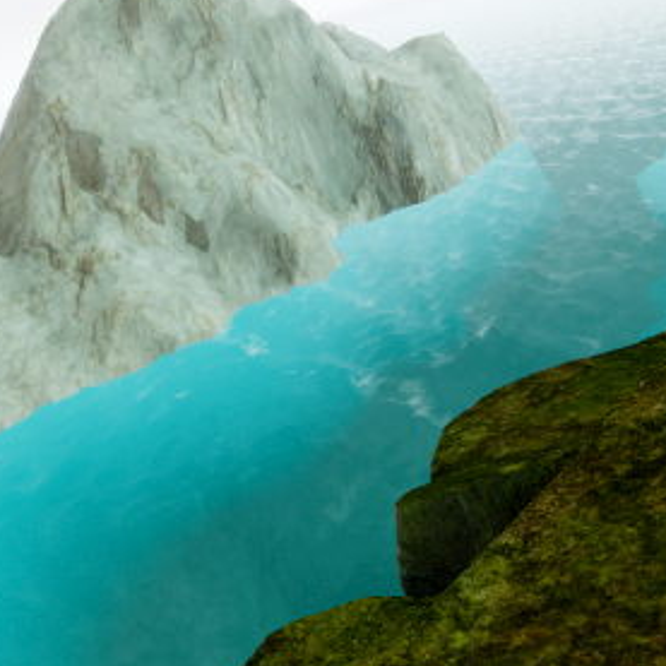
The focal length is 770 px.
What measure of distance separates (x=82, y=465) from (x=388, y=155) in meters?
19.7

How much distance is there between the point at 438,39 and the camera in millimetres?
41170

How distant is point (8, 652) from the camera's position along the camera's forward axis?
17237 millimetres

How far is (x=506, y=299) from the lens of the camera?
36.4m

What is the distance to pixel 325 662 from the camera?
13.9ft

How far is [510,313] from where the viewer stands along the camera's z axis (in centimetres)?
3620

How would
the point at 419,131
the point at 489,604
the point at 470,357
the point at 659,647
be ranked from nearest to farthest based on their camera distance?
the point at 659,647 < the point at 489,604 < the point at 470,357 < the point at 419,131

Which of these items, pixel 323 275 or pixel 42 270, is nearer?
pixel 42 270

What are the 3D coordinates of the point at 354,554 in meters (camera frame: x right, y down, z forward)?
(0.47, 6.44, 23.19)

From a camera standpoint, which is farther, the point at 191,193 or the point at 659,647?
the point at 191,193

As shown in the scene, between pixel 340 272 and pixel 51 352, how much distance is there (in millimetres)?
11146

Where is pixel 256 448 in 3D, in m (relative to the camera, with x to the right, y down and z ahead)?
(-2.60, 3.65, 24.72)

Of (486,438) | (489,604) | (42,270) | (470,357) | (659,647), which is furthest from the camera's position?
(470,357)

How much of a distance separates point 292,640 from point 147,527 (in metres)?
19.2

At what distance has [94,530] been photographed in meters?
21.9

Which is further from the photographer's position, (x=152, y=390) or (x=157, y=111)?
(x=157, y=111)

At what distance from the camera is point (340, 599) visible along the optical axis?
75.6 feet

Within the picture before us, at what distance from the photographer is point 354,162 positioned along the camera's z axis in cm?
3458

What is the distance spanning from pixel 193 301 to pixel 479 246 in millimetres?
15638

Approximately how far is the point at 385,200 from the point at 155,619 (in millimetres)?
20849

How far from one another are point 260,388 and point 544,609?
21.8 m

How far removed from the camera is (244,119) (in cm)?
3132

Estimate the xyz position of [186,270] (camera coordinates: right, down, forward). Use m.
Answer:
(-5.31, -2.27, 26.78)
